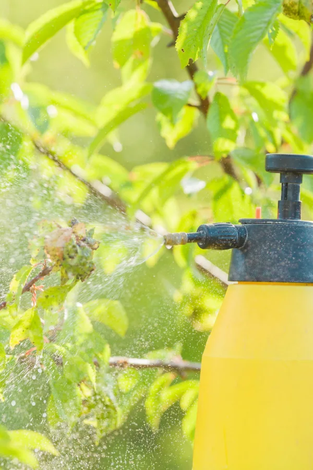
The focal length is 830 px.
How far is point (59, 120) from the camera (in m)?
0.868
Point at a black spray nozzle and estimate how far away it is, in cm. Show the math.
Location: (211, 236)
Edge pixels: (164, 238), (245, 235)
Apparent size = sqrt((245 - 164)**2 + (238 - 235)**2) = 81 px
True size ~ 5.6 cm
Distance from the camera = focal length * true size / apparent size = 830 * 5.6 / 81 = 57.4 cm
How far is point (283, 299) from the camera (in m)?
0.556
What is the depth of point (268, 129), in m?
0.824
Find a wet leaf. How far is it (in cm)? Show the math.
Location: (33, 441)
Edge pixels: (9, 431), (58, 453)
Apparent size = sqrt((58 - 9)**2 + (453 - 431)**2) = 54 px
True size ~ 5.0 cm
Distance from the camera = focal length * true size / apparent size = 830 * 5.0 / 54 = 76.9 cm
